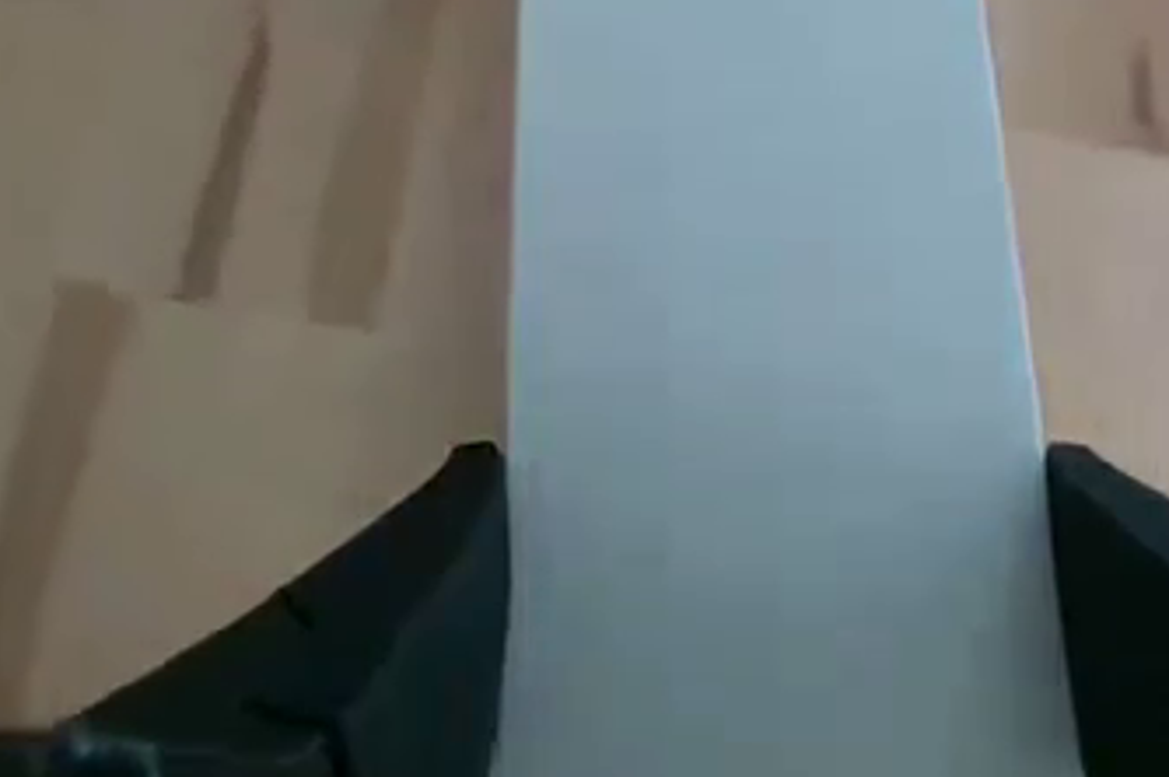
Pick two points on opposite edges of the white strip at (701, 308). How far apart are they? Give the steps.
True span ~ 4.9 cm
Endpoints: (516, 308), (1020, 308)
Span in the image = 1020 - 516 = 504 px
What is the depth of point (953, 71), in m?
0.12
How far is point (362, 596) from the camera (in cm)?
7.3
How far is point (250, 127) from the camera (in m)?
0.17
